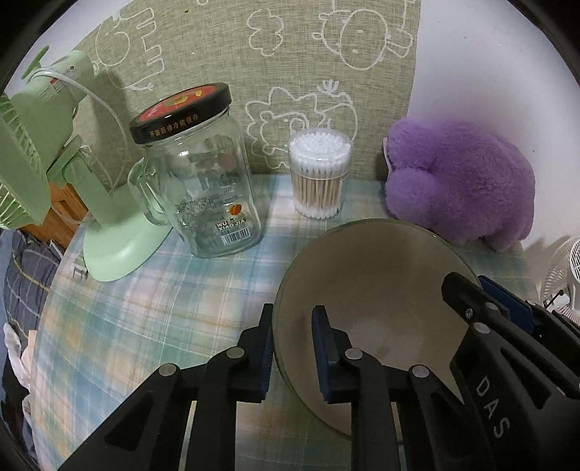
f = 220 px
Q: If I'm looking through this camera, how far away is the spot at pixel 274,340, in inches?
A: 3.6 inches
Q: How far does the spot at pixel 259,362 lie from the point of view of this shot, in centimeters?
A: 7.6 centimeters
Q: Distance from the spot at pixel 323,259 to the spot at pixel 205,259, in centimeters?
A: 12.6 centimeters
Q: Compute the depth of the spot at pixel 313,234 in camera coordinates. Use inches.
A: 8.4 inches
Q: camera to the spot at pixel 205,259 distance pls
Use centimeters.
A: 20.5 centimeters
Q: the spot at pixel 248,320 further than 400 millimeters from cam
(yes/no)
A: no
